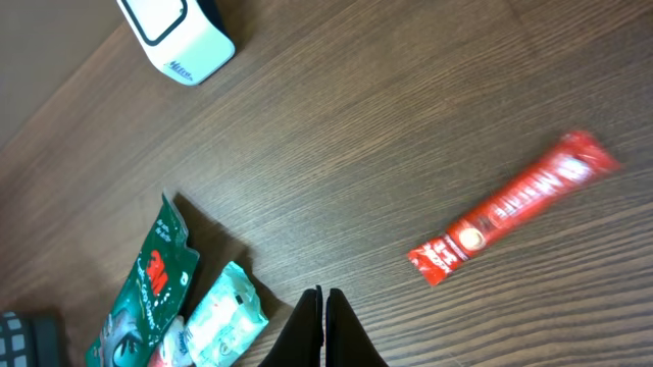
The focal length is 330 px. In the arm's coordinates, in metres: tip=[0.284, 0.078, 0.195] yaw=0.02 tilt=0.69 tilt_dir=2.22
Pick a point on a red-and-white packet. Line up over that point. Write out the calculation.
Red-and-white packet: pixel (576, 161)
Spot straight below the gripper: (429, 249)
Offset right in the image ≈ 0.102 m
Offset up in the image ≈ 0.064 m
Image right, in the arm's axes = (cos(yaw), sin(yaw)) = (cos(0.02), sin(0.02)) = (1.000, 0.020)
Image up, in the arm's axes = (-sin(yaw), cos(yaw)) = (-0.020, 1.000)
Move = offset right × image right + offset up × image up = 0.102 × (1.000, 0.020) + 0.064 × (-0.020, 1.000) = (0.101, 0.066) m
New position = tip + move = (0.284, 0.078) + (0.101, 0.066) = (0.385, 0.144) m
Distance to move = √(0.101² + 0.066²) = 0.121 m
Lined up to begin with (within 0.02 m)? 0.121 ≥ 0.02, so no
